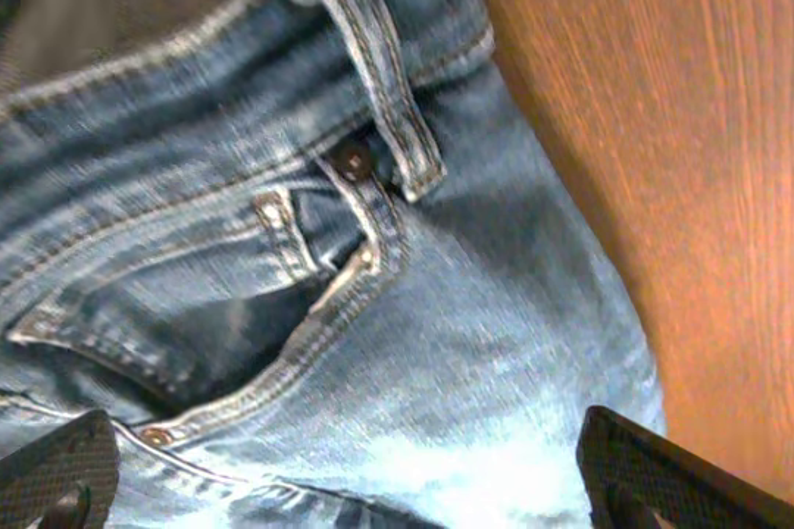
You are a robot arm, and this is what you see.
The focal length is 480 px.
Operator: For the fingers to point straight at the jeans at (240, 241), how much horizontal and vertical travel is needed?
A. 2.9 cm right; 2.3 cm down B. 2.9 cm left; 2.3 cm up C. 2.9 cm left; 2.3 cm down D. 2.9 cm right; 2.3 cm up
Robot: B.
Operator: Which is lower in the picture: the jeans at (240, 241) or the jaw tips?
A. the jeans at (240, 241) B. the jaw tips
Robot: B.
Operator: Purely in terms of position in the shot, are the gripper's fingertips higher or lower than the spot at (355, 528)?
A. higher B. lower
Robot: A.
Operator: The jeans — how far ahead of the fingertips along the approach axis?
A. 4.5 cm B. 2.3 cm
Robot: A.
